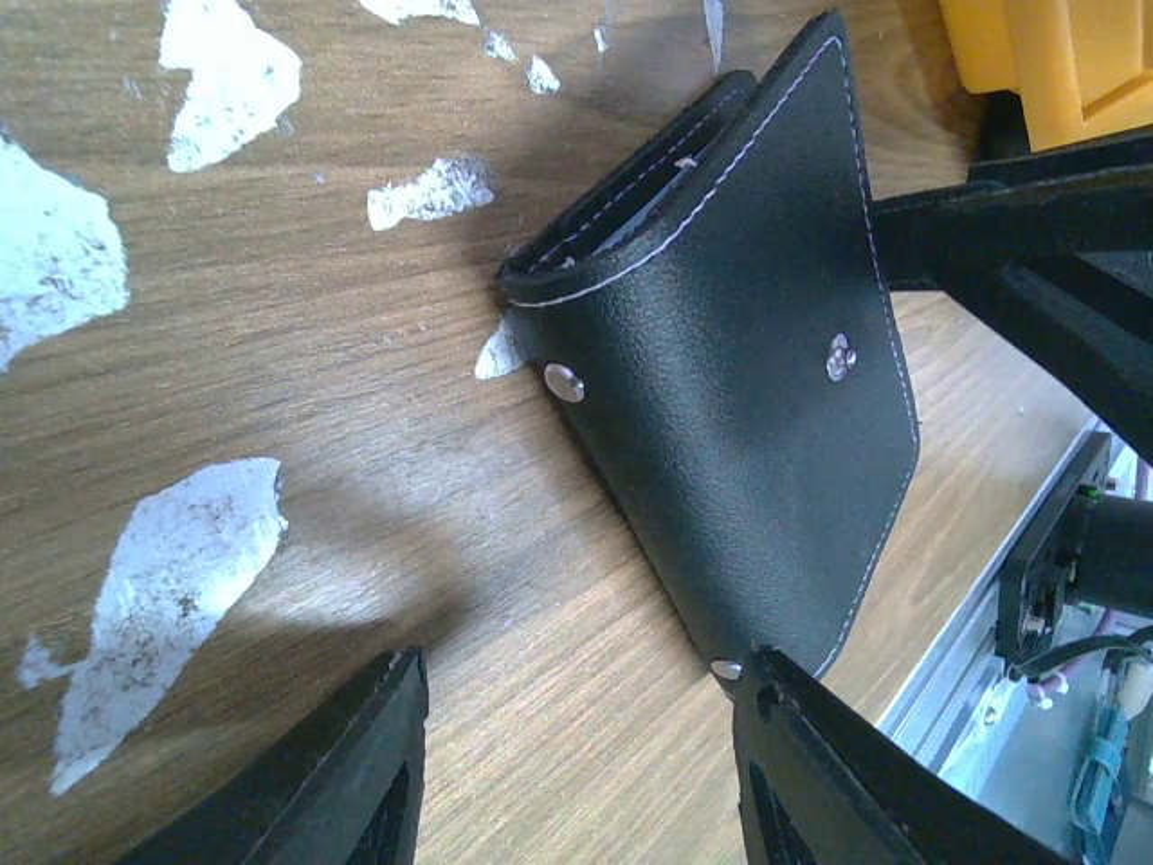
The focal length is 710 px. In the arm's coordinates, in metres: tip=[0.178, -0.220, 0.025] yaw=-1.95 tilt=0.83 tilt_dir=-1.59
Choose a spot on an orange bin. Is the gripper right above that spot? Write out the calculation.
Orange bin: pixel (1074, 58)
Where the gripper would land: (491, 649)
Offset right in the picture ≈ 0.149 m
Offset up in the picture ≈ 0.108 m
Picture right, in the arm's axes = (cos(yaw), sin(yaw)) = (cos(-1.95), sin(-1.95)) = (-0.370, -0.929)
Picture up, in the arm's axes = (-sin(yaw), cos(yaw)) = (0.929, -0.370)
Move = offset right × picture right + offset up × picture up = 0.149 × (-0.370, -0.929) + 0.108 × (0.929, -0.370) = (0.045, -0.178) m
Target = tip + move = (0.178, -0.220) + (0.045, -0.178) = (0.223, -0.398) m
Length of the move = √(0.045² + (-0.178)²) = 0.184 m
Lined up (within 0.02 m)? 0.184 ≥ 0.02, so no
